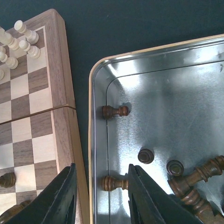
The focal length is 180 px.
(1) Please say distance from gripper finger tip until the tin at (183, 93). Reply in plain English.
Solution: I estimate 139 mm.
